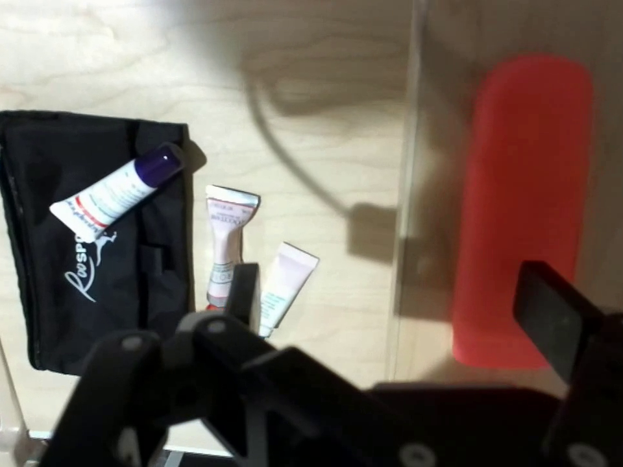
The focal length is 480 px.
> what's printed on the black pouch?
white lettering and a kangaroo-like logo
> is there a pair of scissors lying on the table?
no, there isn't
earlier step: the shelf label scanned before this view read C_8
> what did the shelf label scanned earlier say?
the shelf label read C_8.
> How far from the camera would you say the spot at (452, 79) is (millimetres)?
163 millimeters
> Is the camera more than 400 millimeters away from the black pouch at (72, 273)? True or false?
false
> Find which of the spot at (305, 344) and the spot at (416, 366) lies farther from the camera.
the spot at (305, 344)
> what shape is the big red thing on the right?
long with rounded ends
